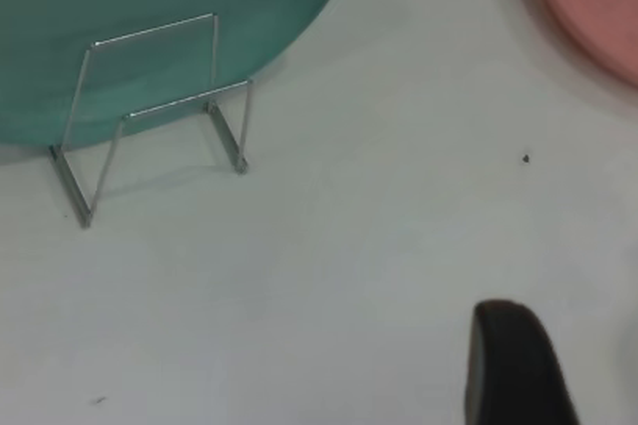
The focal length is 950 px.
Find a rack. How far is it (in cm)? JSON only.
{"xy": [86, 203], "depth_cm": 47.2}
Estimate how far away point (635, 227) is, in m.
0.540
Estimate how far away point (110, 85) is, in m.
0.466
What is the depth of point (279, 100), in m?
0.520
